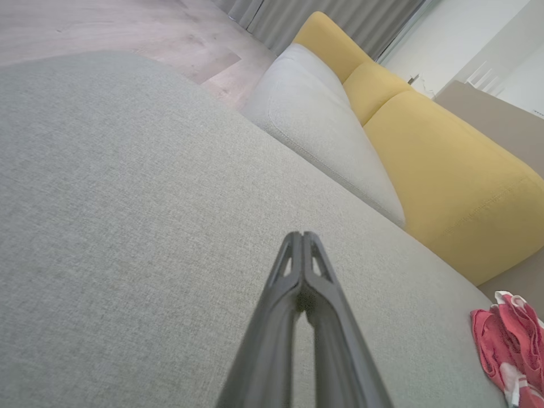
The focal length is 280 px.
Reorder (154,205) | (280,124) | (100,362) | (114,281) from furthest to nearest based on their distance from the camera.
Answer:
1. (280,124)
2. (154,205)
3. (114,281)
4. (100,362)

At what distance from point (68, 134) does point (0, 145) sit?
0.05m

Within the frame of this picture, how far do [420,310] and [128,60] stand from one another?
0.54 m

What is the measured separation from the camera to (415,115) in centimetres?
124.3

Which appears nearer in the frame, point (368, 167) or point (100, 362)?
point (100, 362)

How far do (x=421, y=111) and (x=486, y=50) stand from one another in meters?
0.88

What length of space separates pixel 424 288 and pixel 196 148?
1.285ft

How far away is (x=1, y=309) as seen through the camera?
0.488 feet

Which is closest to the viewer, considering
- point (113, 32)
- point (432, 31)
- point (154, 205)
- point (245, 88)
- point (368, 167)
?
point (154, 205)

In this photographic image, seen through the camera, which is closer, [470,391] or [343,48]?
[470,391]

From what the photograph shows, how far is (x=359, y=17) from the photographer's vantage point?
3.21 meters

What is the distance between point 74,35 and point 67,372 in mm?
1311

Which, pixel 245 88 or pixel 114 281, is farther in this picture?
pixel 245 88

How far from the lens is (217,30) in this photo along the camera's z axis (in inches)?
97.55

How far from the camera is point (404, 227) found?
0.88 m

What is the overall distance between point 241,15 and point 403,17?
1.91 metres

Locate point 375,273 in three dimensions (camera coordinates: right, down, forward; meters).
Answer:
(0.140, 0.094, 0.358)

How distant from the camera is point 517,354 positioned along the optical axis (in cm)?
35.6

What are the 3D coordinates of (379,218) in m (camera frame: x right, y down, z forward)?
(0.215, 0.029, 0.532)

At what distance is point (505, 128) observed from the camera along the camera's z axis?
3.671 feet

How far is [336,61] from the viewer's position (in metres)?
2.63

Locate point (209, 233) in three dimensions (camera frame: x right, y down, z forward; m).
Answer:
(-0.054, 0.026, 0.249)

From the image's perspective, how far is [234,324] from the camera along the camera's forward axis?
0.21 m
